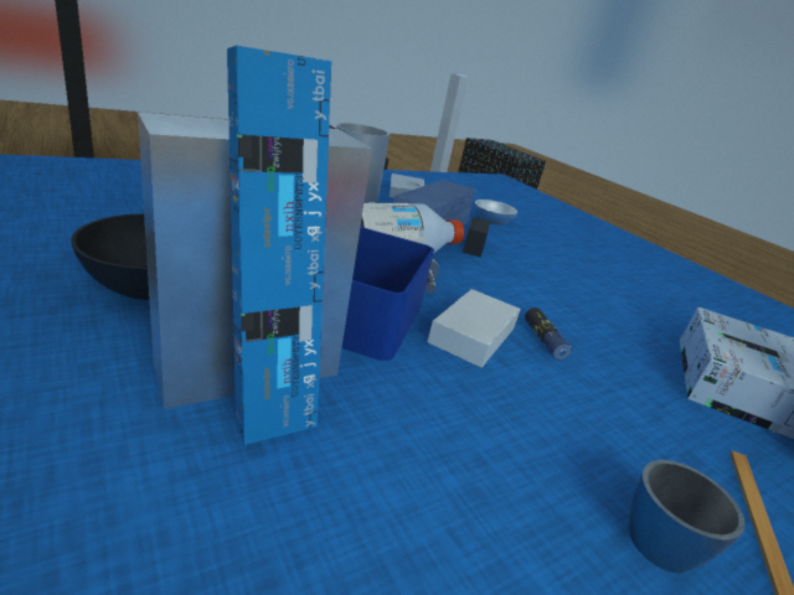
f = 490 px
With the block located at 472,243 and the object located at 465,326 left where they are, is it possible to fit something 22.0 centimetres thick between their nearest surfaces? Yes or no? no
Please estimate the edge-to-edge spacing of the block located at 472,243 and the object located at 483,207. 8.7 centimetres
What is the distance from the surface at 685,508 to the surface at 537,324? 21.1 centimetres
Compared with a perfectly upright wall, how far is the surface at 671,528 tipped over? 4 degrees
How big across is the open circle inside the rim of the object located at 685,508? 4.6 centimetres
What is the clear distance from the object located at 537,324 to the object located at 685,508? 15.8 centimetres
